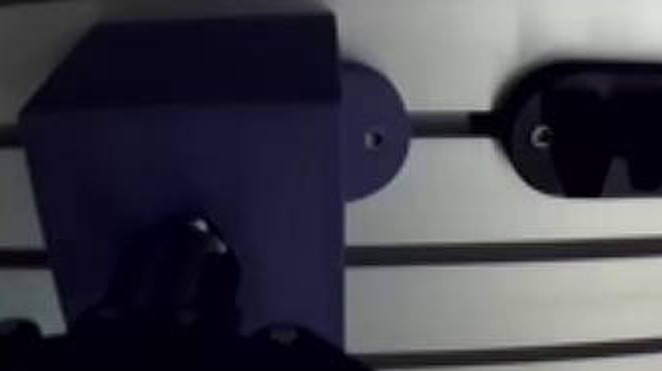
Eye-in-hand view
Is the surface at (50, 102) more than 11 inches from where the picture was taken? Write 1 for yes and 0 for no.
0
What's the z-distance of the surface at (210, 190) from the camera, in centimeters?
17.4 centimeters
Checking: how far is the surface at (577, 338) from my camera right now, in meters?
0.288 meters
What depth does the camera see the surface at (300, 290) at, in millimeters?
187 millimeters
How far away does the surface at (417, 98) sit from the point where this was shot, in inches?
9.4 inches
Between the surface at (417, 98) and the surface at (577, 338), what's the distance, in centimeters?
12.2 centimeters
